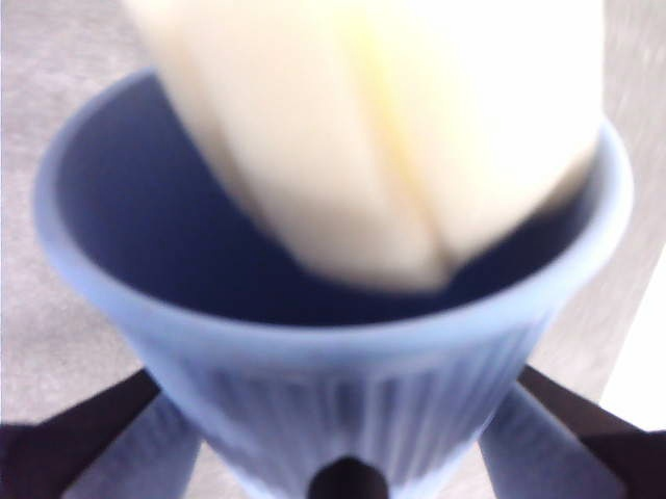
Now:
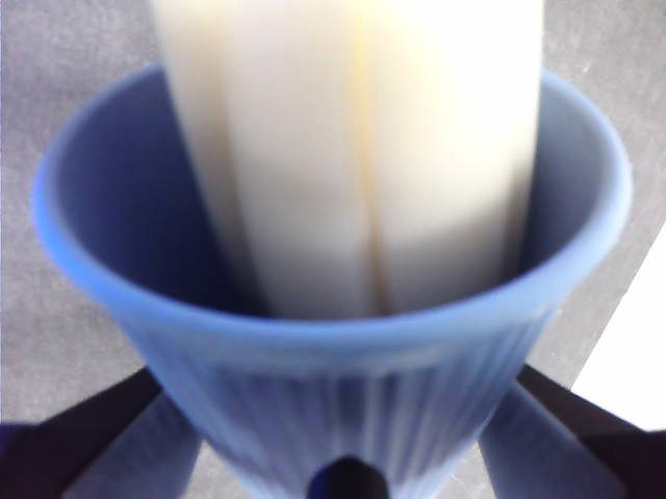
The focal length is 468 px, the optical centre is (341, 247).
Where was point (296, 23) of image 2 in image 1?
out of view
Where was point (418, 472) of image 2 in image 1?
on the gripper
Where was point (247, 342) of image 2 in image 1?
moved
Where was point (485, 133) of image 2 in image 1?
out of view
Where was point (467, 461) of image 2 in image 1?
on the gripper
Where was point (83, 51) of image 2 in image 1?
out of view
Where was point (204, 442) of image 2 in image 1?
on the gripper
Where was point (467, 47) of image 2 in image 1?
out of view
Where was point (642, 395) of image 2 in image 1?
out of view
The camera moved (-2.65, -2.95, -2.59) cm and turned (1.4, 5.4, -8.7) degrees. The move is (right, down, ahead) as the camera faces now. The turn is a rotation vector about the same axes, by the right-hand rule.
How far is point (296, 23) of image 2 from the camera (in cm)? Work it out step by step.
Same point in image 1: out of view, so can't triangulate
Depth by eye ≈ 8.1 cm
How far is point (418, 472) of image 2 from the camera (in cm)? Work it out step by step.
Same point in image 1: it moves with the camera, so can't triangulate
Depth by eye ≈ 6.8 cm
